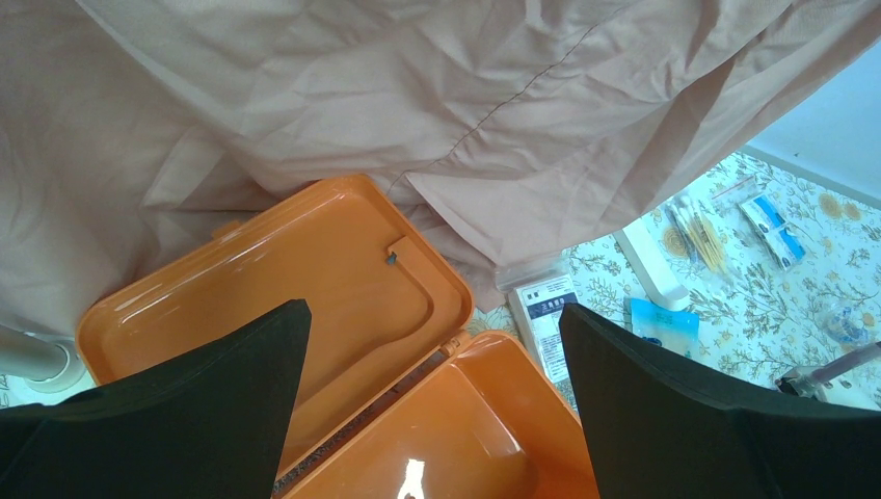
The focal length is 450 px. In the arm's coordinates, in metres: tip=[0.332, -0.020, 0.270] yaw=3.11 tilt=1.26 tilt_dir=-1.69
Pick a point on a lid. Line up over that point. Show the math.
Lid: pixel (331, 250)
Spot straight below the gripper: (374, 369)
Gap right in the image ≈ -0.035 m
Gap up in the image ≈ 0.086 m
Image right, in the arm's axes = (cos(yaw), sin(yaw)) = (cos(3.11), sin(3.11)) = (-1.000, 0.032)
Image up, in the arm's axes = (-sin(yaw), cos(yaw)) = (-0.032, -1.000)
Move = gap right × image right + gap up × image up = -0.035 × (-1.000, 0.032) + 0.086 × (-0.032, -1.000) = (0.032, -0.087) m
New position = tip + move = (0.332, -0.020) + (0.032, -0.087) = (0.364, -0.107) m
Length of the move = √(0.032² + (-0.087)²) = 0.093 m
Already lined up (within 0.02 m)? 0.093 ≥ 0.02, so no
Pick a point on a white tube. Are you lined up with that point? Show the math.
White tube: pixel (31, 358)
Spot straight below the gripper: (374, 369)
Gap right in the image ≈ -0.205 m
Gap up in the image ≈ 0.001 m
Image right, in the arm's axes = (cos(yaw), sin(yaw)) = (cos(3.11), sin(3.11)) = (-1.000, 0.032)
Image up, in the arm's axes = (-sin(yaw), cos(yaw)) = (-0.032, -1.000)
Move = gap right × image right + gap up × image up = -0.205 × (-1.000, 0.032) + 0.001 × (-0.032, -1.000) = (0.205, -0.008) m
New position = tip + move = (0.332, -0.020) + (0.205, -0.008) = (0.537, -0.028) m
Length of the move = √(0.205² + (-0.008)²) = 0.205 m
Lined up (within 0.02 m)? 0.205 ≥ 0.02, so no
